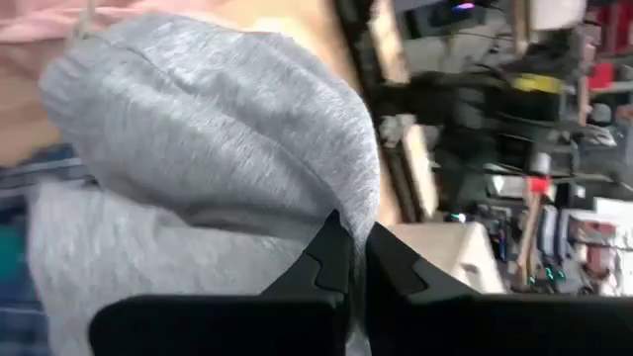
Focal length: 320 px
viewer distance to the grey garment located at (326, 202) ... 0.11 metres
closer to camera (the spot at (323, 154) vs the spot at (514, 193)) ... The spot at (323, 154)
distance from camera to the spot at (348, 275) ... 0.07 metres
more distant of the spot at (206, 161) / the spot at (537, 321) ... The spot at (206, 161)
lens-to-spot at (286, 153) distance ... 0.11 metres
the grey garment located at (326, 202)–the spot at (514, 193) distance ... 3.71 metres
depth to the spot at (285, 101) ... 0.12 metres
